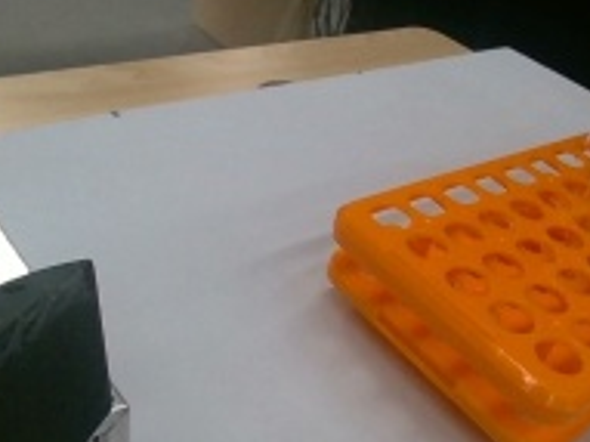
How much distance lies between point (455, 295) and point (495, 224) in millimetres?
67

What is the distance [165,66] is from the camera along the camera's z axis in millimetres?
523

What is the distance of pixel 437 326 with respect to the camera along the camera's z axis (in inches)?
9.44

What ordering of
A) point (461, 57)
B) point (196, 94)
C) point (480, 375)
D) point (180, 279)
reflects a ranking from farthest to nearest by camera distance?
1. point (461, 57)
2. point (196, 94)
3. point (180, 279)
4. point (480, 375)

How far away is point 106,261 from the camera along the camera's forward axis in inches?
11.94

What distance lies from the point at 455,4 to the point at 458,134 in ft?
3.57

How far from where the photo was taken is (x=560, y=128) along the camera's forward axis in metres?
0.50

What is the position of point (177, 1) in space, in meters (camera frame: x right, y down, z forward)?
(-0.401, -0.765, 2.469)

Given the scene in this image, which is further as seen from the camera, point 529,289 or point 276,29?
point 276,29

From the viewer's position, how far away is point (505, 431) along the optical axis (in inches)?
9.00

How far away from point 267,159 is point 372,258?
0.488 feet

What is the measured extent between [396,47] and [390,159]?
0.26 metres

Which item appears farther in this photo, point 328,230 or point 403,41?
point 403,41

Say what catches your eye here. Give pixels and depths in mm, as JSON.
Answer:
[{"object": "orange rack", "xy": [526, 304], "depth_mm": 244}]

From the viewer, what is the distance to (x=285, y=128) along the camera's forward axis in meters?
0.43

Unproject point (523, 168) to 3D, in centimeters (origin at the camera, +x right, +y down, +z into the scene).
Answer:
(11.7, -2.7, 33.5)

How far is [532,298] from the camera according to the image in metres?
0.25

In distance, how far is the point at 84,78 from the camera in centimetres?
48.6
